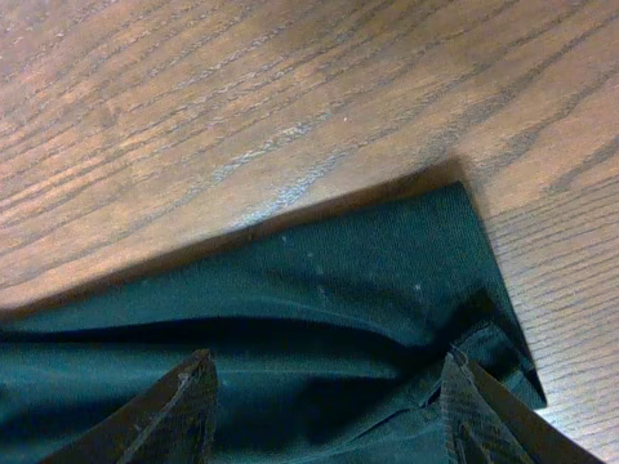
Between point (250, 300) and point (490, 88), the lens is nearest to point (490, 88).
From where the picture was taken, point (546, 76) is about 157mm away.
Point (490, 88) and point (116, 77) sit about 160mm from each other.
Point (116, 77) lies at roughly 188mm from the camera.
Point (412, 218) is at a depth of 178mm.
